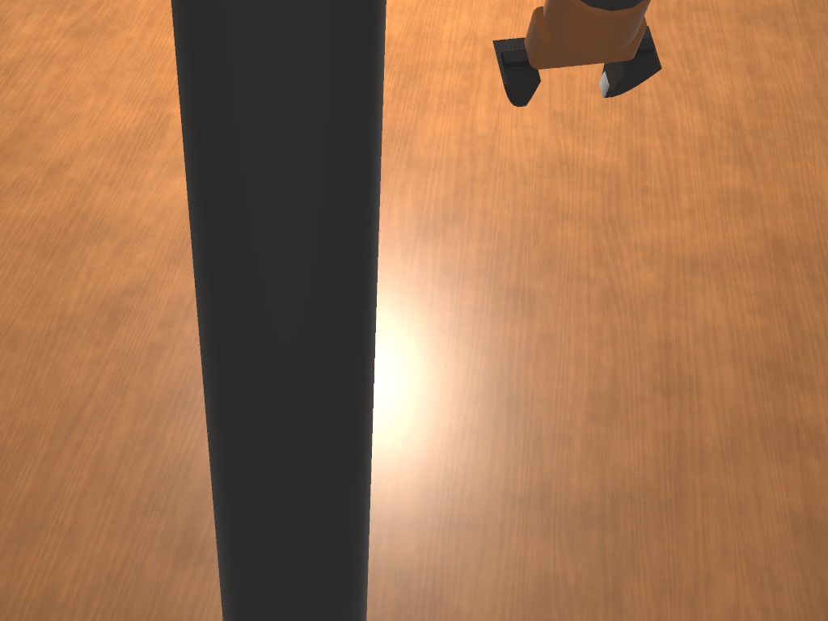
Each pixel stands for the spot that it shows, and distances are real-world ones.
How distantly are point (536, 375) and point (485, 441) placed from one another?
0.321ft

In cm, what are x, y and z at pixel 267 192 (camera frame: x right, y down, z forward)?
(-4.3, -3.4, 32.4)

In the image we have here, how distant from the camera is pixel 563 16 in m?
0.71

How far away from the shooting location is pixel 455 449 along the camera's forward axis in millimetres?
1001

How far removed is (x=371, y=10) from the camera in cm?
30.8

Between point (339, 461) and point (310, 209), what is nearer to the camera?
point (310, 209)

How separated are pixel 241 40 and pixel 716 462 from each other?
78.9 centimetres

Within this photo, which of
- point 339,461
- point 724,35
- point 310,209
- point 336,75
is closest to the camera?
point 336,75

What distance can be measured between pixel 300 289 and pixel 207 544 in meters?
0.63

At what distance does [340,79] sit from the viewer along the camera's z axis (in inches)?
12.21

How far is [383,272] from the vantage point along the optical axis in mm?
1178

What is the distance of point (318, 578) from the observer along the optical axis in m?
0.43

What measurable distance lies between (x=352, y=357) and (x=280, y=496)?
0.06m

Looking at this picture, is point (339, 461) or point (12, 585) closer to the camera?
point (339, 461)

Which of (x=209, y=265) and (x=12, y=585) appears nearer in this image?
(x=209, y=265)

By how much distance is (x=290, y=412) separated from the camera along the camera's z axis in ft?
1.23

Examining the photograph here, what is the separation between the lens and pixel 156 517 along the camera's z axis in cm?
94.8

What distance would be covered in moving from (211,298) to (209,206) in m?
0.04

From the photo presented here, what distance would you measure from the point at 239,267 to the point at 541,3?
135.9 centimetres

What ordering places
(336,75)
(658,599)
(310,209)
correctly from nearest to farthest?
(336,75), (310,209), (658,599)

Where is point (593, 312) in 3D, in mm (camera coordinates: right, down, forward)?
(183, 2, 1133)

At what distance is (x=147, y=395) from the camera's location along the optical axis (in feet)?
3.44

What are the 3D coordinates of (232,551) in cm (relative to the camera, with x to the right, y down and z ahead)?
(-6.9, 9.2, 42.3)
